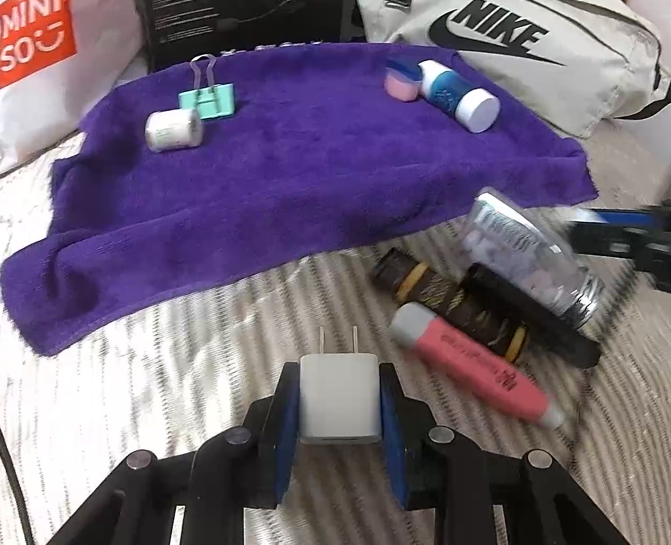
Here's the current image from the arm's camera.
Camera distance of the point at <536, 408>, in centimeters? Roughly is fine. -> Somewhere near 11 cm.
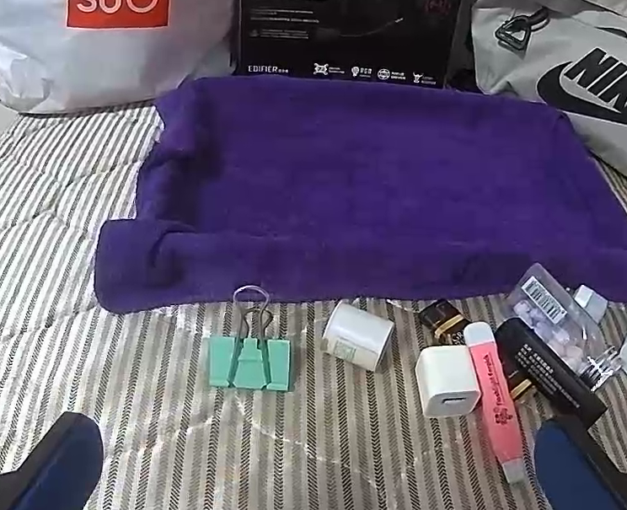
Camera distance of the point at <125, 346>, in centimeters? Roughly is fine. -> Somewhere near 27 cm.
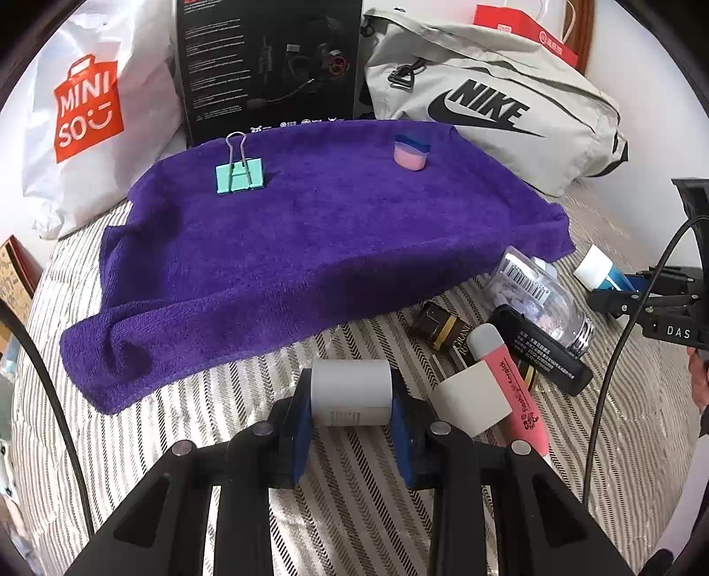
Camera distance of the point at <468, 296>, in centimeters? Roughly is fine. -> Somewhere near 16 cm.
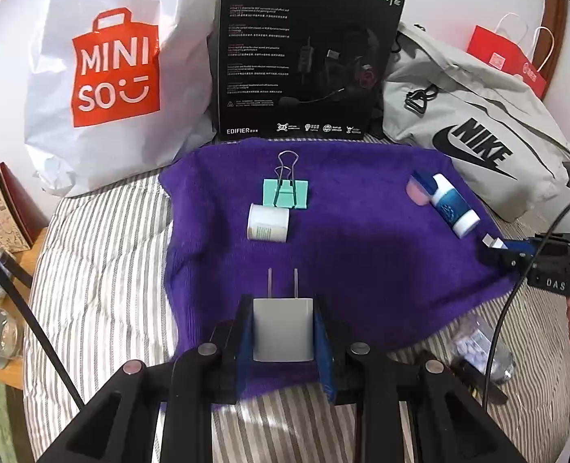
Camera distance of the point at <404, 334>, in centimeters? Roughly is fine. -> Somewhere near 17 cm.
